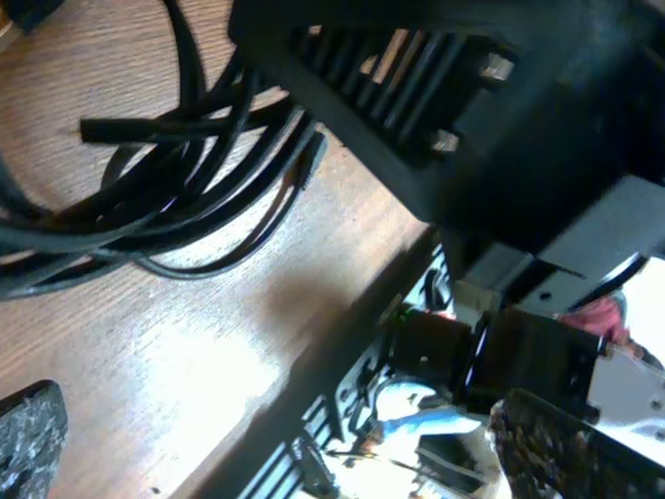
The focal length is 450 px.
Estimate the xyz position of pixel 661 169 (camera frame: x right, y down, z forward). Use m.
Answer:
(0.063, -0.015, 0.093)

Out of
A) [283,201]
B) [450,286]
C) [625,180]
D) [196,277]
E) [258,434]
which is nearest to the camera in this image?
[625,180]

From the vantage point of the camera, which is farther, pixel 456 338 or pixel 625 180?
pixel 456 338

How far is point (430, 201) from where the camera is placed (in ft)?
0.413

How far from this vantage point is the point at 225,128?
13.2 cm

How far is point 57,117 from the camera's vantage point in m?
0.163

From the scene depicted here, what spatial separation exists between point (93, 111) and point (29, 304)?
81 millimetres

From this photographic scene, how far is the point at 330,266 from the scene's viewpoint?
351mm

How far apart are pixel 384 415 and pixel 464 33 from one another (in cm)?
34.0

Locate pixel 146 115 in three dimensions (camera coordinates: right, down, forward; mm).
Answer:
(-84, -60, 195)

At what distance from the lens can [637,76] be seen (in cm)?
9.8

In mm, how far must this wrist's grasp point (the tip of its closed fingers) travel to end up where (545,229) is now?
72

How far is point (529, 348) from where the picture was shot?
328 millimetres

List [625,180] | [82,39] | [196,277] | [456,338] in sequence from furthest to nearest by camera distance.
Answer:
1. [456,338]
2. [196,277]
3. [82,39]
4. [625,180]

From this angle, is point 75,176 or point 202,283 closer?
point 75,176

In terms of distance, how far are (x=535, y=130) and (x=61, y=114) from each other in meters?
0.163

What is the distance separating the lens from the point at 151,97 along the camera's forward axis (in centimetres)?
19.6

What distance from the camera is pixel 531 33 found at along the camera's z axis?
9.8cm

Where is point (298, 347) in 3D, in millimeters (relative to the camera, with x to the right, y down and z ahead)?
(-26, 72, 333)

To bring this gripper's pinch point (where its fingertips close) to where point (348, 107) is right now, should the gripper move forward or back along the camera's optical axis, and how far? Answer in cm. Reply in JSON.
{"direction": "forward", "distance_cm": 2.1}

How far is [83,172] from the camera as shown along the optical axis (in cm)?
17.5

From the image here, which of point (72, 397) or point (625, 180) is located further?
point (72, 397)

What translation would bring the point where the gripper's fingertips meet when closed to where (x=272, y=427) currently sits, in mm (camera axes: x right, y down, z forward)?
(-33, 91, 217)

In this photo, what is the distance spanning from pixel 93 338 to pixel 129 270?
0.112ft

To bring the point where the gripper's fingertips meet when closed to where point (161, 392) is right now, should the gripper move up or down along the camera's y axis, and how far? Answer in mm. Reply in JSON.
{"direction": "down", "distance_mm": 42}

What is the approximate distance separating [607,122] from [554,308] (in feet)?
0.154

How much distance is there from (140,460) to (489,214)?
0.704 feet
